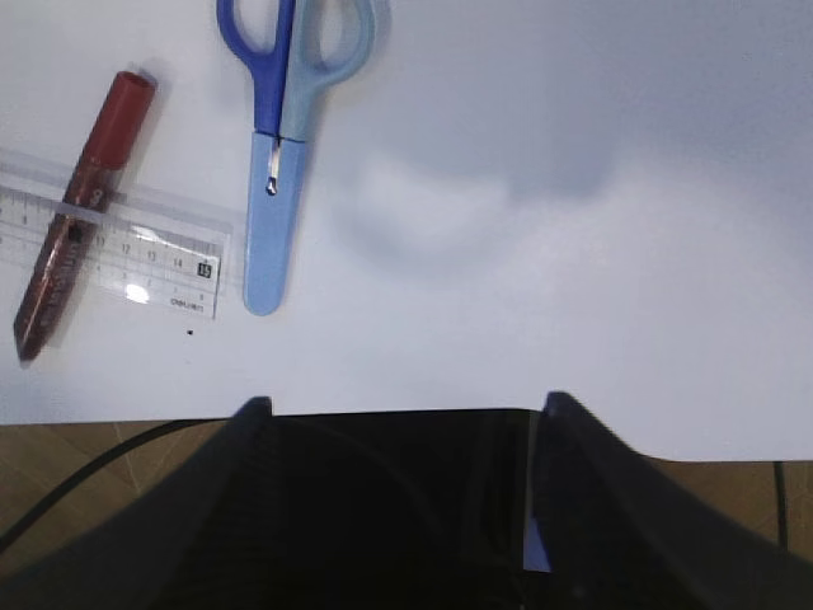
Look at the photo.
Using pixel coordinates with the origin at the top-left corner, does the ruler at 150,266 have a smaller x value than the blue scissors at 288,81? yes
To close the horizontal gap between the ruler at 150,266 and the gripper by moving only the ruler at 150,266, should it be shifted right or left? right
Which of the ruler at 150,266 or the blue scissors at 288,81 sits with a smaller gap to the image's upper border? the blue scissors
